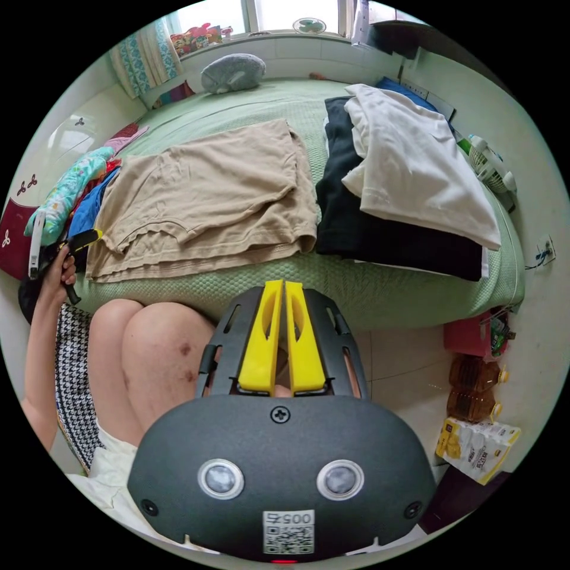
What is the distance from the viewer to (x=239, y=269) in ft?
0.712

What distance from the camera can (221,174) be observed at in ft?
0.837

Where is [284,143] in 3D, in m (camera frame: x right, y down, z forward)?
(-0.002, -0.283, 0.251)

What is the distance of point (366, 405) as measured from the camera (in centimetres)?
4.5

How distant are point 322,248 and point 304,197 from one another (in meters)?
0.095

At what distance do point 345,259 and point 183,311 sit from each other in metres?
0.234

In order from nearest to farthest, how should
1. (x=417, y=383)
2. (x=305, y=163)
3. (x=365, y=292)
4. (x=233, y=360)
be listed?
(x=233, y=360), (x=365, y=292), (x=305, y=163), (x=417, y=383)

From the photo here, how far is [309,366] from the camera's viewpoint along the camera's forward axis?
2.63 inches

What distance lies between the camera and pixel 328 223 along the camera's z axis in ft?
0.554

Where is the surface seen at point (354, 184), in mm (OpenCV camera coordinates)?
(69, -105, 140)

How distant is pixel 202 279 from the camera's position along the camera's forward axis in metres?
0.221

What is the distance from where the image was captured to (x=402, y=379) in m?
0.566

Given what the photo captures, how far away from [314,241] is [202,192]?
228 mm

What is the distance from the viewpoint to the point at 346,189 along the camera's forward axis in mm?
153

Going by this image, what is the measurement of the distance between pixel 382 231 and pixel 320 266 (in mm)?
85

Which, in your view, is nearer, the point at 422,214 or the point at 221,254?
the point at 422,214

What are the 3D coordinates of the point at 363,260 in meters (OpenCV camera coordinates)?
(0.086, -0.031, 0.170)

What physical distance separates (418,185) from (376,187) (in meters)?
0.058

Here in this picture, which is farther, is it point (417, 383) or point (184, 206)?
point (417, 383)

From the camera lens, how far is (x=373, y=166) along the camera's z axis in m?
0.116

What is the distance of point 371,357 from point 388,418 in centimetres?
70.1

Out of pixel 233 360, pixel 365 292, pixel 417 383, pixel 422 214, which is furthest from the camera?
pixel 417 383
